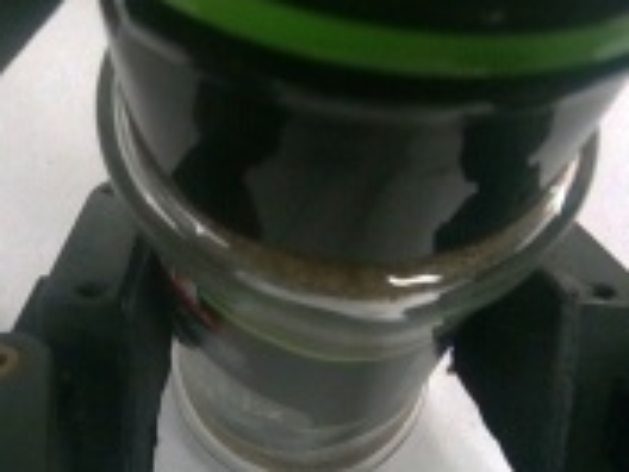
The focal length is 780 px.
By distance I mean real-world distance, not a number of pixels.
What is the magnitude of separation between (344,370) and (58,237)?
92mm

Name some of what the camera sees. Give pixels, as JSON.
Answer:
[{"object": "small glass jar", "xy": [298, 352]}]

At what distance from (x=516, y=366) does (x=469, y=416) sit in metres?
0.06

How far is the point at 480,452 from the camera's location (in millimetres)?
130

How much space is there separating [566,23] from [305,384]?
0.04 meters

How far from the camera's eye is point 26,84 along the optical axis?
157 mm

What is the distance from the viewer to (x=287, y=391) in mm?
73

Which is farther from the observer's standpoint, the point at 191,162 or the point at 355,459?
the point at 355,459

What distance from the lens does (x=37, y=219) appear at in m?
0.14

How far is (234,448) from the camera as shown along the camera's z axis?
10.7cm

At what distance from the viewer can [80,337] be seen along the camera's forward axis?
61mm

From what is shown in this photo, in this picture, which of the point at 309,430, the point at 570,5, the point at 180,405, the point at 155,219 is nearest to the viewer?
the point at 570,5

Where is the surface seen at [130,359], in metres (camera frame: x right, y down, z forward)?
(-0.015, 0.010, 0.064)

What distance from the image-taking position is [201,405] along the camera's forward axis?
102 mm

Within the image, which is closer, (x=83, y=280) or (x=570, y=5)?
(x=570, y=5)

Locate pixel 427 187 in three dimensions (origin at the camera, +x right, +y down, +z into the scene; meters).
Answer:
(0.006, -0.003, 0.043)

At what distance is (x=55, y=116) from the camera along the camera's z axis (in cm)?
15.4
